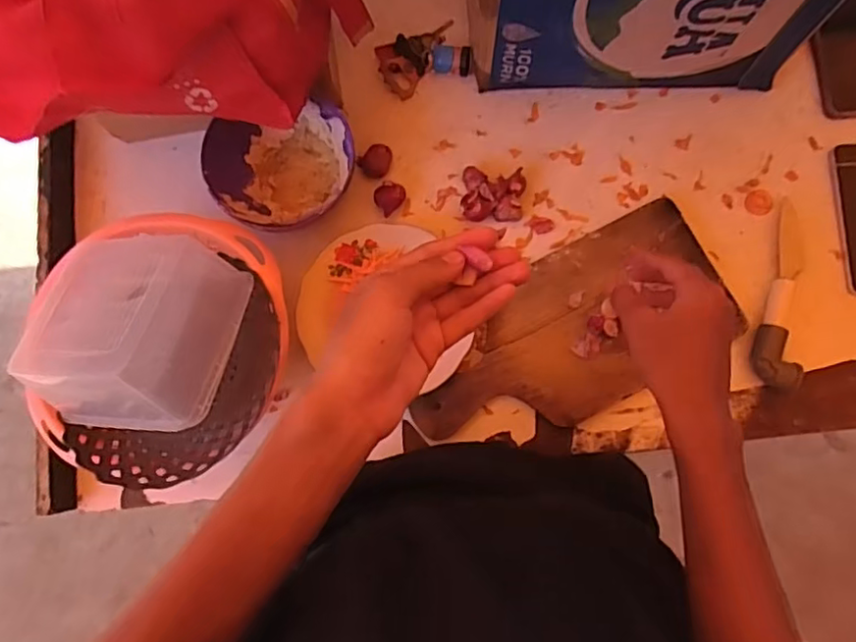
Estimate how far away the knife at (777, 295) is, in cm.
62.2
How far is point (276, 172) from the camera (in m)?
0.608
